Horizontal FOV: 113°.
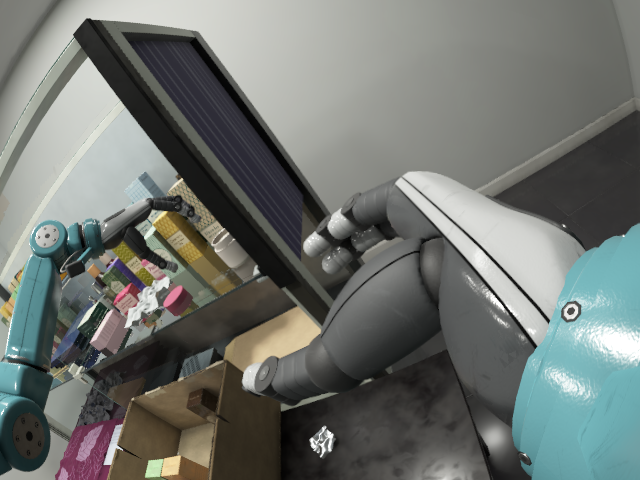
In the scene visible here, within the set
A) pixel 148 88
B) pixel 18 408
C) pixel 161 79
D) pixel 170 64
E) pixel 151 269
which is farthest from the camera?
pixel 151 269

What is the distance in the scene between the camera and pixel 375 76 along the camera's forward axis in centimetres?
146.1

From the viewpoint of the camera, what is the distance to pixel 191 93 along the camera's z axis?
506 millimetres

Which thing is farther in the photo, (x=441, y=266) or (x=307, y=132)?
(x=307, y=132)

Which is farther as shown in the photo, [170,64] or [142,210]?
[170,64]

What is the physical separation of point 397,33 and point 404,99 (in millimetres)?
347

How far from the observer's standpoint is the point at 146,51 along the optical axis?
41.5 cm

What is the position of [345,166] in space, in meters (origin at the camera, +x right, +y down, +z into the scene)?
(0.137, -0.395, 1.716)

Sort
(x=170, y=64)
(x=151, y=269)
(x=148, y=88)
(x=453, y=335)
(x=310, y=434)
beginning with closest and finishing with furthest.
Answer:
(x=453, y=335), (x=148, y=88), (x=170, y=64), (x=310, y=434), (x=151, y=269)

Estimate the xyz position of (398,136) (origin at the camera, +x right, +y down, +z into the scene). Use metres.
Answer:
(0.416, -0.548, 1.631)

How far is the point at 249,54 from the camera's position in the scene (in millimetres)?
1381

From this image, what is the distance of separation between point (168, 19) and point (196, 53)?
1.02m

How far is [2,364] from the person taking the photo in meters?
0.25

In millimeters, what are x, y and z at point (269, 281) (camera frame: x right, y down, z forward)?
(-164, 135, 1045)

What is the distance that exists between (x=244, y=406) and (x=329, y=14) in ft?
5.19

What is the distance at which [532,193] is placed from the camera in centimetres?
162.2

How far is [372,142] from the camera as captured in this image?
1.65 meters

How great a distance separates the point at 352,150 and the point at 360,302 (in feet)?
5.46

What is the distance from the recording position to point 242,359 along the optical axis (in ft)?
3.10

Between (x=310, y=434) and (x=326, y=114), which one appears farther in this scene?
(x=326, y=114)

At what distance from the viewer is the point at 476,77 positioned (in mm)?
1447

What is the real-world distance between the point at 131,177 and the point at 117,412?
82.9 centimetres

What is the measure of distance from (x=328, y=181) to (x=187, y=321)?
1.04m
